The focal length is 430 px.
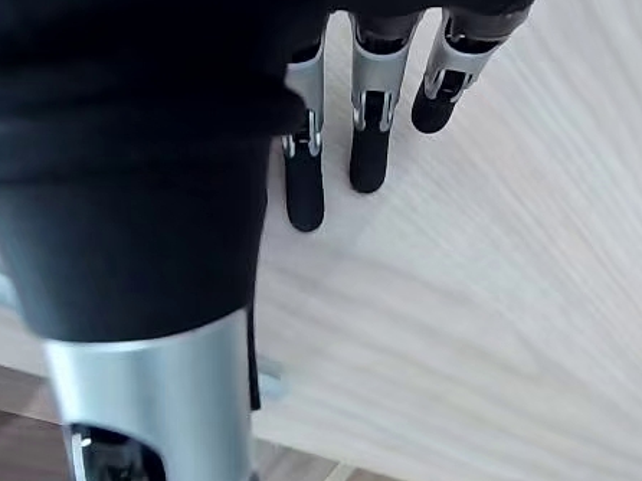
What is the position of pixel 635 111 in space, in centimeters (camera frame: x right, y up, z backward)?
(16.4, 6.7, -23.2)

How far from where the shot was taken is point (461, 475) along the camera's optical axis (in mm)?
266

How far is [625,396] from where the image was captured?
284 mm

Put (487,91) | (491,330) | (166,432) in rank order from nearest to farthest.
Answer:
(166,432) → (487,91) → (491,330)

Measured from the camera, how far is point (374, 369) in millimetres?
223

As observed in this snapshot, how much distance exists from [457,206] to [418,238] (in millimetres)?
25

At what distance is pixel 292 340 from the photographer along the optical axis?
0.207m

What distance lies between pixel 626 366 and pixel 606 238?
92mm

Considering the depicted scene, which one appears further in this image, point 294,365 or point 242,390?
point 294,365

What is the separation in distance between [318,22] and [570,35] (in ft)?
0.624

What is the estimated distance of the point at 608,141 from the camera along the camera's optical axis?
0.764ft

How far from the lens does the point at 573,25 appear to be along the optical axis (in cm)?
20.4

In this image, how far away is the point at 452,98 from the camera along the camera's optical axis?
14.4 cm

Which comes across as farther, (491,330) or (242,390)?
(491,330)

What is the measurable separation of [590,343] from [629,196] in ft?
0.289

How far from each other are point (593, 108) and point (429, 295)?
0.125m

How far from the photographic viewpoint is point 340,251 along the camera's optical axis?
0.203 meters

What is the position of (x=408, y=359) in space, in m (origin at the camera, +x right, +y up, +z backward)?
(0.045, -0.062, -0.228)

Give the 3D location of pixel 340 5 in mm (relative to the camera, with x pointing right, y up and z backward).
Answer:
(3, 40, -74)

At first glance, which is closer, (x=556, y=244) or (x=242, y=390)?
(x=242, y=390)

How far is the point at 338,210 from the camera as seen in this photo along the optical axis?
19.8 cm

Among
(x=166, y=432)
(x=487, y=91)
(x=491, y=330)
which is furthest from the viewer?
(x=491, y=330)

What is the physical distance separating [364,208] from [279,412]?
10.9 cm
